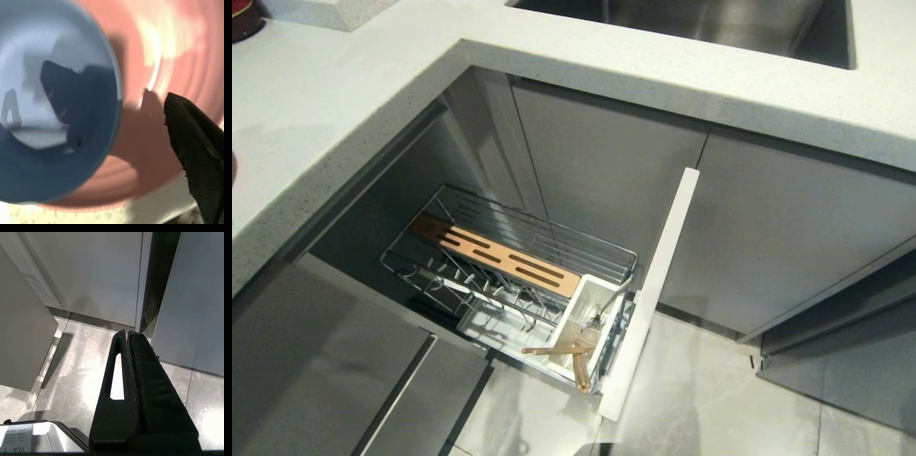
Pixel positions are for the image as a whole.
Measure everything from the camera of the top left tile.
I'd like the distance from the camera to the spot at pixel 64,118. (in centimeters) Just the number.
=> 16.1
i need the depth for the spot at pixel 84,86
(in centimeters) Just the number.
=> 15.7
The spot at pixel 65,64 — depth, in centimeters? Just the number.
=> 15.7
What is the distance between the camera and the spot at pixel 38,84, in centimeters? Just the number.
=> 16.1
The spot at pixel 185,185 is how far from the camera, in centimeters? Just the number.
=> 17.6
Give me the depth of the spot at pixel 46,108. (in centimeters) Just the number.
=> 16.2
